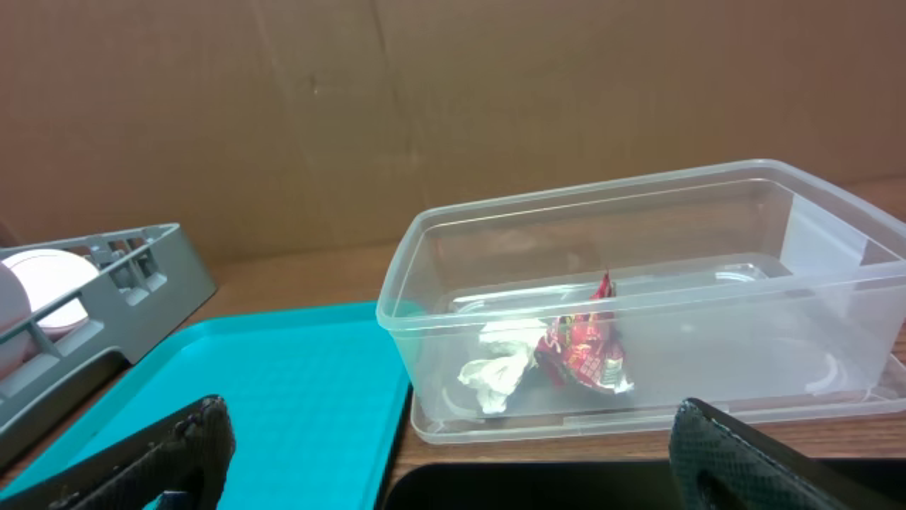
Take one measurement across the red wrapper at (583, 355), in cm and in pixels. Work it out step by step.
Actual span: about 5.1 cm
Endpoints: (537, 360), (621, 351)
Span in the image = sqrt((621 - 537)^2 + (360 - 351)^2) = 84 px
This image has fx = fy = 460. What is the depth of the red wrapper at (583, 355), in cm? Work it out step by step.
Depth = focal length * actual span / span in the image = 460 * 5.1 / 84 = 27.9 cm
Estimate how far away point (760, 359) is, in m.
0.276
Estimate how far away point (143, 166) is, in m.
0.666
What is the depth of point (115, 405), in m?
0.427
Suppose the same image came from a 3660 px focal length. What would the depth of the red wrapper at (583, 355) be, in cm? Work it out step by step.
Depth = focal length * actual span / span in the image = 3660 * 5.1 / 84 = 222.2 cm
